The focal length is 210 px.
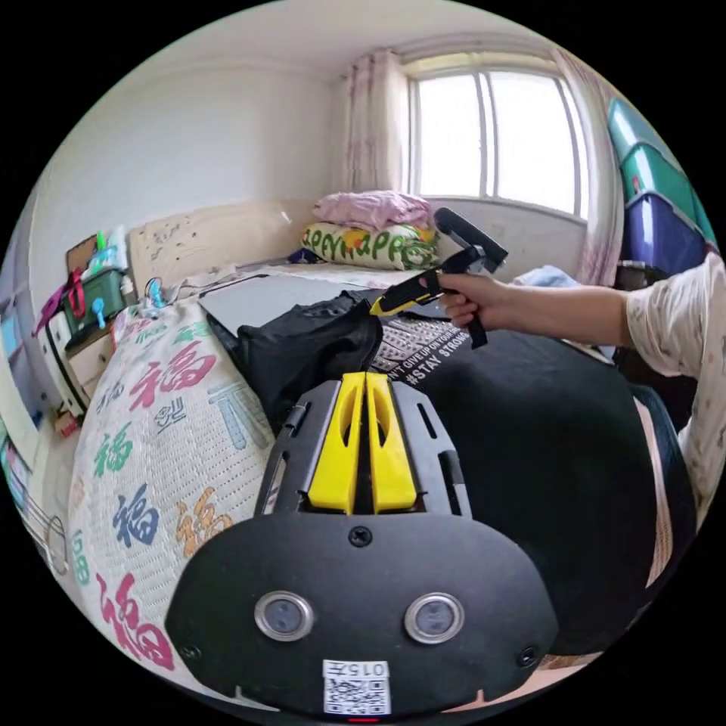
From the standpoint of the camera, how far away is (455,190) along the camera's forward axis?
176.2 cm

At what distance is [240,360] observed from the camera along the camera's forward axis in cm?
44.7

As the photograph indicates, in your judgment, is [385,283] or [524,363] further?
[385,283]

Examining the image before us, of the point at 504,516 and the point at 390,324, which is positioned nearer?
the point at 504,516

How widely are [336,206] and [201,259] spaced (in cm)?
149.6

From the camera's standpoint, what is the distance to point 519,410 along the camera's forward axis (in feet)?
0.975

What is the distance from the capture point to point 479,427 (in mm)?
278

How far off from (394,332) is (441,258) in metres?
1.846

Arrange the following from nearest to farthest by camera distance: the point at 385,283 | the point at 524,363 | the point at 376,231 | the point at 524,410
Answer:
the point at 524,410 < the point at 524,363 < the point at 385,283 < the point at 376,231

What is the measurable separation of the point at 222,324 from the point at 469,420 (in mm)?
796

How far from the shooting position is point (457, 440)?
26.4 centimetres

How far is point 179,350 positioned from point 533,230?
8.246 ft

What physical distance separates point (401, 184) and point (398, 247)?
3.970 feet

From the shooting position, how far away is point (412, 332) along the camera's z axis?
1.758 feet

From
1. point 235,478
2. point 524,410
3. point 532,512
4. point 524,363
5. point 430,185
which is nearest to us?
point 532,512

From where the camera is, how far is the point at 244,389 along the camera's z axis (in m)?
0.388

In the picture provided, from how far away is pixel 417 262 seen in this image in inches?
67.82

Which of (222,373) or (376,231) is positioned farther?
(376,231)

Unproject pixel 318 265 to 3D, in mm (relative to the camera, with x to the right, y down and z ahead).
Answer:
(-469, -1062, 1966)

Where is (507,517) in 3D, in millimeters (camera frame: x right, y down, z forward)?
(159, 164, 169)

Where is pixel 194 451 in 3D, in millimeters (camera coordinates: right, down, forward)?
(-269, 129, 257)

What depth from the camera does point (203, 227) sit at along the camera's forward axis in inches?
60.18

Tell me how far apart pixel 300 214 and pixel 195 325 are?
95.23 inches
